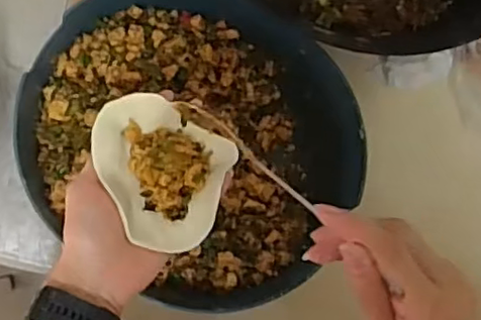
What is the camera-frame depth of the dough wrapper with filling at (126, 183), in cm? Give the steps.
Edges: (158, 94), (158, 253)
Physical size across the view ≈ 11.6 cm
Size in pixels = 253 - 94 = 159 px
Focal length ≈ 640 px
Depth = focal length · physical size / size in pixels = 640 · 11.6 / 159 = 46.7 cm
